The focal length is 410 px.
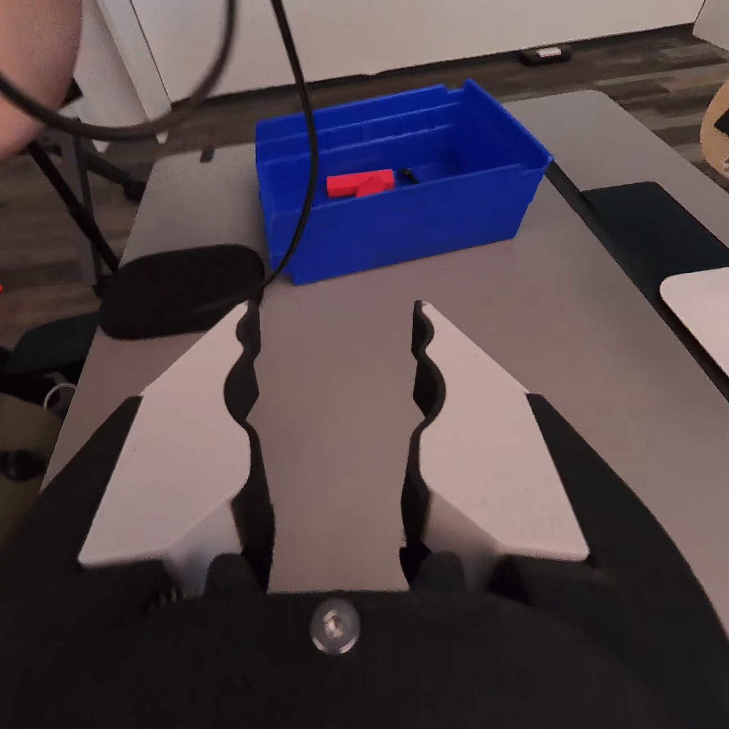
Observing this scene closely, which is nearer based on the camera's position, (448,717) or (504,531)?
(448,717)

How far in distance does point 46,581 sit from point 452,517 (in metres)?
0.06

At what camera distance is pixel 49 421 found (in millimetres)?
465

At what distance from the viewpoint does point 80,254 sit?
4.541 ft

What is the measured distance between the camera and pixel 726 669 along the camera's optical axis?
5.5 cm

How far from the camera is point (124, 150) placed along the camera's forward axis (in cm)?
223.1

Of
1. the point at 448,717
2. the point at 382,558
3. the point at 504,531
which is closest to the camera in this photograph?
the point at 448,717

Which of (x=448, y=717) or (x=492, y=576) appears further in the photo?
(x=492, y=576)

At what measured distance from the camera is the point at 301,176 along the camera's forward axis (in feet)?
1.81

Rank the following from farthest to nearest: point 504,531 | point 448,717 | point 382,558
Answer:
point 382,558, point 504,531, point 448,717

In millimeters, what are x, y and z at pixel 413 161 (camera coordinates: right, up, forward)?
(69, 291, 575)

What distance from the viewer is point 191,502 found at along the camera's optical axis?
0.07m

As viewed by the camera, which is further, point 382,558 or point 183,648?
point 382,558

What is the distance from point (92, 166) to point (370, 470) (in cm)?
188.6

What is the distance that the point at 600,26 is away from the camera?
2.52 m

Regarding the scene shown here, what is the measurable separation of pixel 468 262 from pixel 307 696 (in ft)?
1.53

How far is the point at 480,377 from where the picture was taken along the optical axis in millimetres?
99

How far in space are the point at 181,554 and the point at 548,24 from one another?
11.168 ft

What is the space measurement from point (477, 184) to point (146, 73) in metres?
2.61

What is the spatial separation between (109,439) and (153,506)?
2.0 centimetres

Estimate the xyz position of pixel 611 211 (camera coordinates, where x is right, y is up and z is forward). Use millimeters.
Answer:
(297, 187, 505)

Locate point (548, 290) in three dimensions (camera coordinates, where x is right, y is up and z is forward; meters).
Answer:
(0.191, 0.079, 0.439)

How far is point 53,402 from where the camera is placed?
1.786ft
